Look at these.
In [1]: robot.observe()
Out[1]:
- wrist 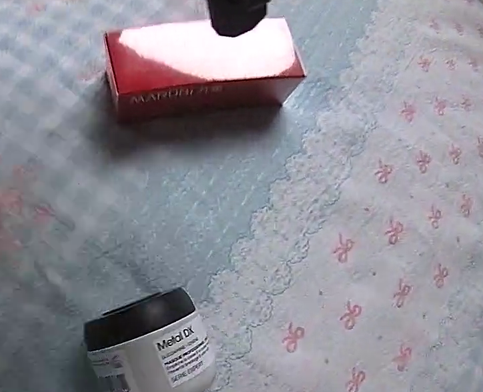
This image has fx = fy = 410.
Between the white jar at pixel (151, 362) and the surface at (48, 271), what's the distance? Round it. 8 centimetres.
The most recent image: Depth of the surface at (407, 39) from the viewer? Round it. 31 centimetres.
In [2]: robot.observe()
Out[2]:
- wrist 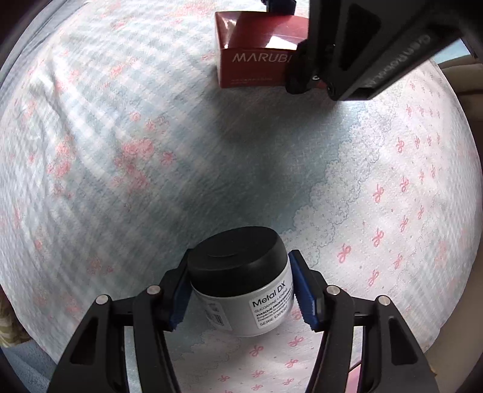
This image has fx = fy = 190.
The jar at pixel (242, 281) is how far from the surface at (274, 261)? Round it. 2 centimetres.
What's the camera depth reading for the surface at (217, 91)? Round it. 12 centimetres.
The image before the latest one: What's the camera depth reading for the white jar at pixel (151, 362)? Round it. 15 centimetres.
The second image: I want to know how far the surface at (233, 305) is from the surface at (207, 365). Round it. 13 centimetres.
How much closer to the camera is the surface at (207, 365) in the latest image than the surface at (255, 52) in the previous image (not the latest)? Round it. 9 centimetres.
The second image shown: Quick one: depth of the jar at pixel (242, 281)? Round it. 7 centimetres.
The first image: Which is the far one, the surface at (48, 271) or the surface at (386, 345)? The surface at (386, 345).
